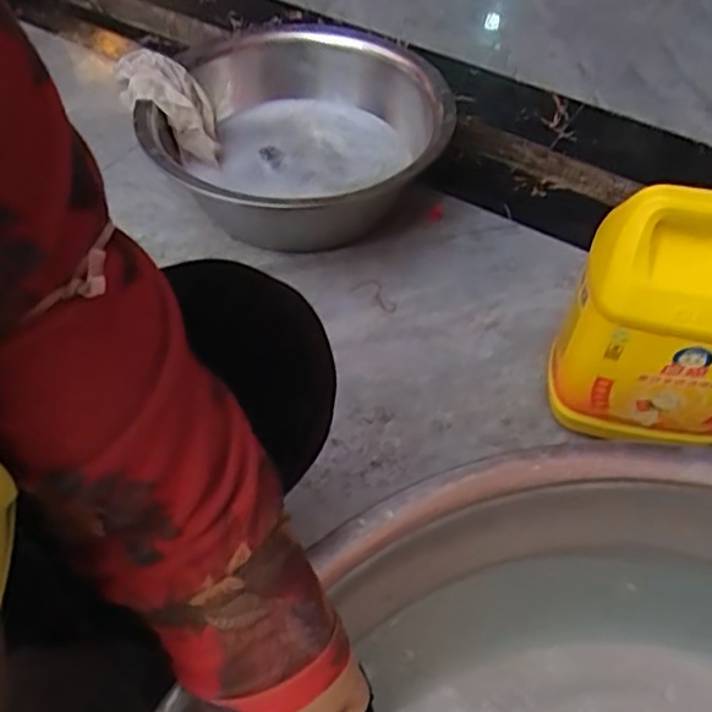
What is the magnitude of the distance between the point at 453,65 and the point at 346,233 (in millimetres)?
427

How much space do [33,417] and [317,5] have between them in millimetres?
1153

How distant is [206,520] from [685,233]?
0.490 metres

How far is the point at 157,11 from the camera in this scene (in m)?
1.250

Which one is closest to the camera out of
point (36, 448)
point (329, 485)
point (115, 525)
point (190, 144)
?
point (36, 448)

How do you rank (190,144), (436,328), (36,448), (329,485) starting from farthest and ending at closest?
(190,144) > (436,328) > (329,485) > (36,448)

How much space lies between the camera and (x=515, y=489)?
51.3 cm

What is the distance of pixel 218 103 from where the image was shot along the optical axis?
3.127ft

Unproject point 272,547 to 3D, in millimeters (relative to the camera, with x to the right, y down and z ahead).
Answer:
(-37, 85, 305)

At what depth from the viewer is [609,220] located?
613 mm

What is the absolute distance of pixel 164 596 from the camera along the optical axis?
0.963ft

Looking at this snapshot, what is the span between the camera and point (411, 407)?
0.783 metres

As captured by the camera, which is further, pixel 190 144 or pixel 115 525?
pixel 190 144

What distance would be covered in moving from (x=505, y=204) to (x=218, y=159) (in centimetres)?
40.6

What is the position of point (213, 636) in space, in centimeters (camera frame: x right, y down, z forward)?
(-6.2, 12.2, 29.9)

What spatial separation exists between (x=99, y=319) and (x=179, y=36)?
46.53 inches

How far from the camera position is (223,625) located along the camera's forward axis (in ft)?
0.974

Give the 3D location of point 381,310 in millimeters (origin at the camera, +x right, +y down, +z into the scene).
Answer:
(32, -58, 874)

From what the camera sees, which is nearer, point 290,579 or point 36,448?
point 36,448

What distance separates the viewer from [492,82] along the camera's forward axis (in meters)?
1.073

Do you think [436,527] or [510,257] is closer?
[436,527]

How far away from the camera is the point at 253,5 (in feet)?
3.886

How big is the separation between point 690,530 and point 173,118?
0.783 meters
